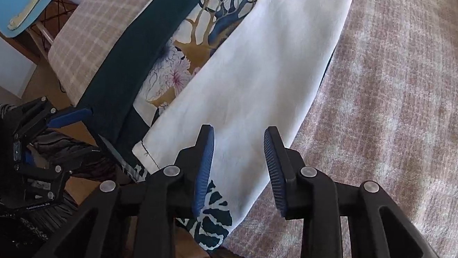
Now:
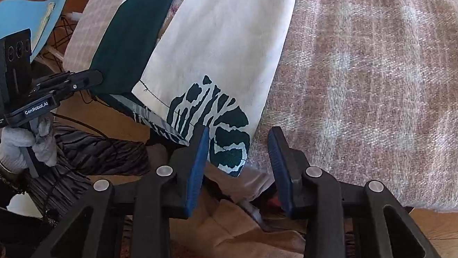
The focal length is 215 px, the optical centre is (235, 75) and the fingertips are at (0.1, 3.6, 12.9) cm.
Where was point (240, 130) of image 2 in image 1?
[223, 227]
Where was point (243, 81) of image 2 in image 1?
[236, 191]
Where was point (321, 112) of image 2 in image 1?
[283, 229]
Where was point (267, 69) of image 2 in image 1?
[257, 188]
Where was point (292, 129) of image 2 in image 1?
[259, 233]
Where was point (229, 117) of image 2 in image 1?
[218, 213]
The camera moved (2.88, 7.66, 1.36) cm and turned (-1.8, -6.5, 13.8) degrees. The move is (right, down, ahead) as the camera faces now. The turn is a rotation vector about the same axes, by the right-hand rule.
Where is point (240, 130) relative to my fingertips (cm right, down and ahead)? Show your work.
In image 1: (223, 227)
Lens distortion: too large to triangulate
Depth by eye ≈ 12.5 cm
Right of the camera = (x − centre x) × depth / focal length = (240 − 235) × 12.5 / 215 = 0.3 cm
Down from the camera = (y − centre y) × depth / focal length = (130 − 75) × 12.5 / 215 = 3.2 cm
From the fingertips = (right, down, depth) − fingertips = (0.3, 3.2, 12.5) − (0.1, 3.6, 12.9) = (0.2, -0.4, -0.4) cm
Is that point where the fingertips would close? yes
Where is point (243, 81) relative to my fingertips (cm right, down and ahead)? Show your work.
In image 1: (236, 191)
Lens distortion: too large to triangulate
Depth by eye ≈ 13.8 cm
Right of the camera = (x − centre x) × depth / focal length = (243 − 235) × 13.8 / 215 = 0.5 cm
Down from the camera = (y − centre y) × depth / focal length = (81 − 75) × 13.8 / 215 = 0.4 cm
From the fingertips = (right, down, depth) − fingertips = (0.5, 0.4, 13.8) − (0.1, 3.6, 12.9) = (0.4, -3.2, 0.9) cm
Is that point where the fingertips would close? no
